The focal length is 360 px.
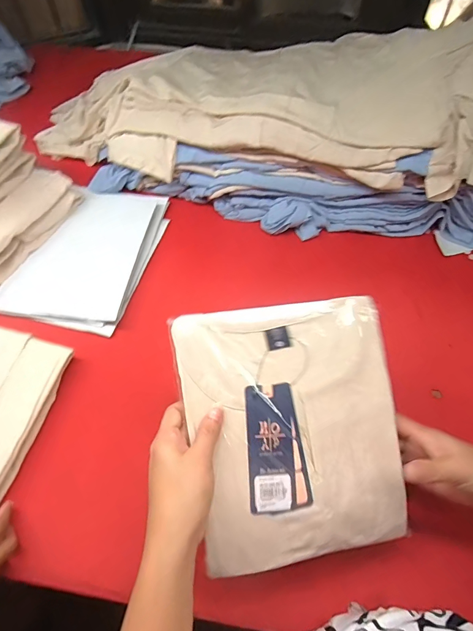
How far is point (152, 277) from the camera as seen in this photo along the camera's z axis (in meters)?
0.617

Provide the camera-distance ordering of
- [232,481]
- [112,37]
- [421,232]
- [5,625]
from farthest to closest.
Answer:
1. [112,37]
2. [421,232]
3. [5,625]
4. [232,481]

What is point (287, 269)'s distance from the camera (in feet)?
2.082

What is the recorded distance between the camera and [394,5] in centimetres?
108.9

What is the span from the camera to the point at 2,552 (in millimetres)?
382

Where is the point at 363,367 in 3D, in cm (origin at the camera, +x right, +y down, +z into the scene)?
(13.0, 5.4, 37.0)

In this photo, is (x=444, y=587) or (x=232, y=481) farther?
(x=444, y=587)

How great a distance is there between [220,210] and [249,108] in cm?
17.5

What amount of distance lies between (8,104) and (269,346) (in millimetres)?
963

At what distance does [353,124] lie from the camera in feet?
1.839

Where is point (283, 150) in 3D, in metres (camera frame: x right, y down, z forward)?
(0.075, -0.263, 0.576)

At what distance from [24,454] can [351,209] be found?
0.620 metres

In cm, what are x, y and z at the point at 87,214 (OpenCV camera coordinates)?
(-27.4, -18.7, 66.6)

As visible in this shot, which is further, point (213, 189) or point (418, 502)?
point (213, 189)

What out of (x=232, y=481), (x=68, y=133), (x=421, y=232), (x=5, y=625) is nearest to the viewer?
(x=232, y=481)

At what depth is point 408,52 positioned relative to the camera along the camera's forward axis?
1.968ft

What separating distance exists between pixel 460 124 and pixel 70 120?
0.739 m

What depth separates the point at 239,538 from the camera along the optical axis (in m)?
0.344

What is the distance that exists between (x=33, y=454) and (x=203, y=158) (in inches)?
20.41

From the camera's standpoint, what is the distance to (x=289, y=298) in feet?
2.070

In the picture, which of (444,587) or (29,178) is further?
(29,178)

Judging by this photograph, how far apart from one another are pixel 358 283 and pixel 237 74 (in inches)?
16.93

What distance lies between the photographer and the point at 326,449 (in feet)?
1.175
